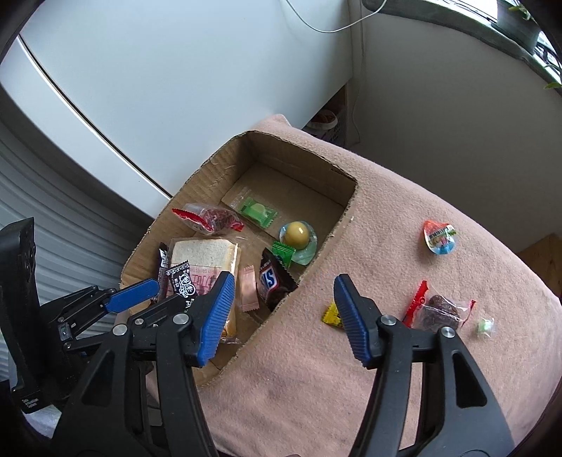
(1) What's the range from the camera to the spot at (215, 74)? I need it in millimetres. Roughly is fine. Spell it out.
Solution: Two hundred forty-one millimetres
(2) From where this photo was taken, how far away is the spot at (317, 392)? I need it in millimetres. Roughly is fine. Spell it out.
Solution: One hundred seventy-three millimetres
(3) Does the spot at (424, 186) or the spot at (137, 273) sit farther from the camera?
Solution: The spot at (424, 186)
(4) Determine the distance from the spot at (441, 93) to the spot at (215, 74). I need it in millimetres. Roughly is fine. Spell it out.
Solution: Five hundred sixty-five millimetres
